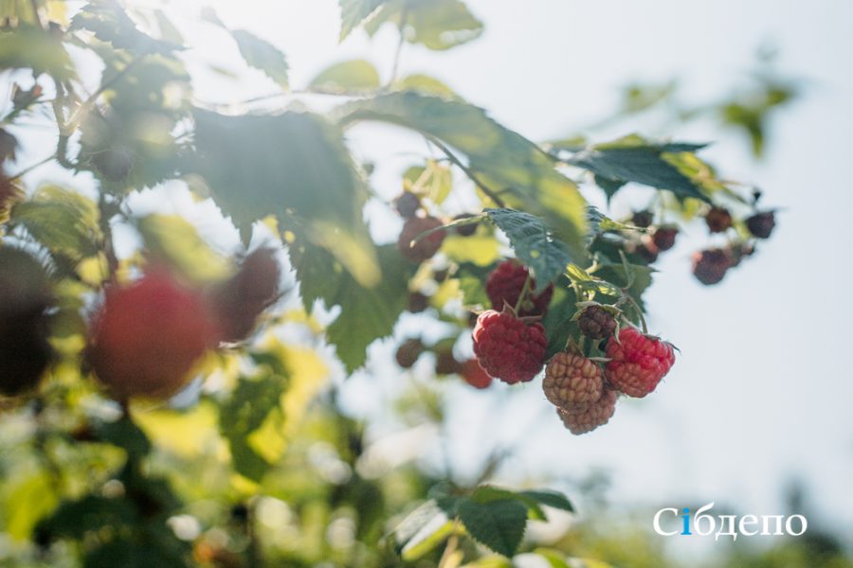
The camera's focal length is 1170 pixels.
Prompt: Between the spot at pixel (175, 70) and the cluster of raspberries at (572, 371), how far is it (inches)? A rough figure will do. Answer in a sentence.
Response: The direct distance between the cluster of raspberries at (572, 371) and the spot at pixel (175, 70) works out to 6 inches.

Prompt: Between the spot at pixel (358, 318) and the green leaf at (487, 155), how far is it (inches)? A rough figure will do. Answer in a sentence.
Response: The direct distance between the green leaf at (487, 155) and the spot at pixel (358, 318) works out to 5 inches.

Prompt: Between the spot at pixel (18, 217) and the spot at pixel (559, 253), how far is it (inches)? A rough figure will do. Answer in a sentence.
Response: The direct distance between the spot at pixel (559, 253) and the spot at pixel (18, 217) works out to 7 inches.

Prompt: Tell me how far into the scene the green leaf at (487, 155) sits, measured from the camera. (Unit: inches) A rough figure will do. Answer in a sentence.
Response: Relative to the camera, the green leaf at (487, 155) sits at a depth of 12 inches.

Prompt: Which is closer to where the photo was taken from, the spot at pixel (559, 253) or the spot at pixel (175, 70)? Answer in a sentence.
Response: Comparing the spot at pixel (559, 253) and the spot at pixel (175, 70), the smaller distance from the camera belongs to the spot at pixel (559, 253).

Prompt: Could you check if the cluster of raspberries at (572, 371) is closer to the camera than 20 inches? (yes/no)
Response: yes

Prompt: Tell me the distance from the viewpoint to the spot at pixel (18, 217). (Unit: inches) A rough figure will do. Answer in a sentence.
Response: The range from the camera to the spot at pixel (18, 217) is 14 inches.

